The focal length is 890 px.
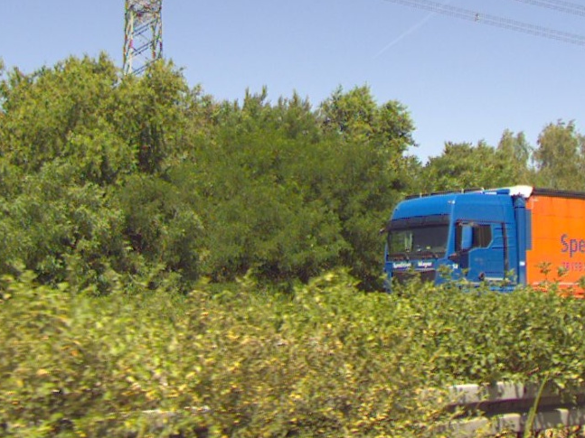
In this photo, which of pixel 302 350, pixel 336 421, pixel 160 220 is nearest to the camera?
pixel 336 421

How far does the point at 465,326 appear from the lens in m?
5.65

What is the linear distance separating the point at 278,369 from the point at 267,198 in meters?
27.7

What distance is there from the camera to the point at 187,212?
94.3ft

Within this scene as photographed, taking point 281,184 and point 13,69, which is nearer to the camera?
point 281,184

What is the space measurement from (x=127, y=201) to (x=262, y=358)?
26.0m

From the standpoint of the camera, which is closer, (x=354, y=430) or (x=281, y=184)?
(x=354, y=430)

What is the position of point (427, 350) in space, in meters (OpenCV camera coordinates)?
(0.74, 0.71, 5.06)

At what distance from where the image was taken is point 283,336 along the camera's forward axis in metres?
4.80

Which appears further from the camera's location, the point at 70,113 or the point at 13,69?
the point at 13,69

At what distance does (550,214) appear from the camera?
2544 centimetres

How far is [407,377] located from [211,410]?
1.27 m

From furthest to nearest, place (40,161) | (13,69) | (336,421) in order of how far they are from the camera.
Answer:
(13,69) → (40,161) → (336,421)

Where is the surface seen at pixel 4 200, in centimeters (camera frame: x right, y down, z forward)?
(-930, -60, 2779)

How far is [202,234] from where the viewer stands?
107 ft

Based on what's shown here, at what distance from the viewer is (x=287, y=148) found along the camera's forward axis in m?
41.3

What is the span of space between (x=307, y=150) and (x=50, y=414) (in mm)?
34439

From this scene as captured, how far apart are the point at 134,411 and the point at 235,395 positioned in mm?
781

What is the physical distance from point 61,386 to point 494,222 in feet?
69.7

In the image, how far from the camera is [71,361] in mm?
3547

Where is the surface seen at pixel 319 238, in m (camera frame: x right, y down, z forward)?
(0.97, 0.75, 34.94)

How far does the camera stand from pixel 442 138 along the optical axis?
68667mm

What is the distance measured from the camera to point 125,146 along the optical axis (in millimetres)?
31108
